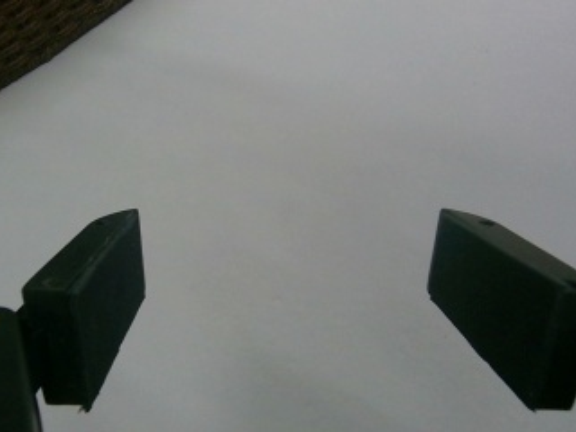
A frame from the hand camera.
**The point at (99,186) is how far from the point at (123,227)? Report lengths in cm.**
Estimated: 18.7 cm.

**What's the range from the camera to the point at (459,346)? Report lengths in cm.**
Around 18.1 cm.

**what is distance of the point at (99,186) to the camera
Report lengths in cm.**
25.0 cm, roughly.

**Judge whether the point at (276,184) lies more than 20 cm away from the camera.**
yes

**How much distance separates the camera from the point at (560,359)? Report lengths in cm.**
Its depth is about 7.2 cm.

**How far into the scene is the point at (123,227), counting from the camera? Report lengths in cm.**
Looks like 8.7 cm.

